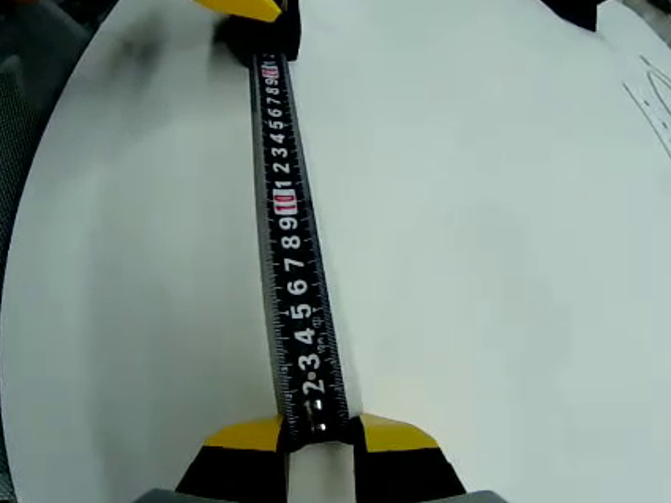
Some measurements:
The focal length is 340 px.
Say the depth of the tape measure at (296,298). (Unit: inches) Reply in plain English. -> Along the camera's viewing axis, the tape measure at (296,298) is 5.1 inches out.
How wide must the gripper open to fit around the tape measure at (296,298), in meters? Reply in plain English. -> The tape measure at (296,298) has a width of 0.023 meters.
